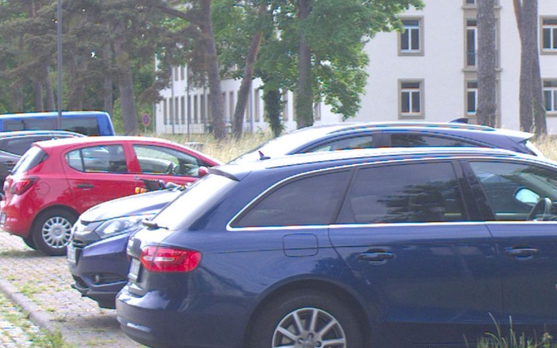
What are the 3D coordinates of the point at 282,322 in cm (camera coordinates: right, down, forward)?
(2, 86, 1270)

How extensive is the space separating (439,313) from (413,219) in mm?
585

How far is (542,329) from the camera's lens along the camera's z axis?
12.8 metres

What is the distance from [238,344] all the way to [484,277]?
149 centimetres

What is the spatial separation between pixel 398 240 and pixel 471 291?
521 millimetres

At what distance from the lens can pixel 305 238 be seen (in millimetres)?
12762

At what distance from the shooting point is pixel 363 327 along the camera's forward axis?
12675 millimetres

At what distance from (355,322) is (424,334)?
1.34 feet

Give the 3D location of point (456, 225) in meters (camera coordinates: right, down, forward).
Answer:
(1.06, 0.30, 13.02)

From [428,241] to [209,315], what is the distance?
136 centimetres

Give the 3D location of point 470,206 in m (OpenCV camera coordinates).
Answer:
(1.16, 0.19, 13.15)

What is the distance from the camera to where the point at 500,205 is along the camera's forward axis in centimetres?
1304

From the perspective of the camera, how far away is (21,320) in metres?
18.9

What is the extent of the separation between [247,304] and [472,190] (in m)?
1.50

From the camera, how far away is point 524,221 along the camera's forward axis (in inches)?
563

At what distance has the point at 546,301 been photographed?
12.9m

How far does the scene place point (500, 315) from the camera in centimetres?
1286

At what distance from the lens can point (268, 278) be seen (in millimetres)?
12716
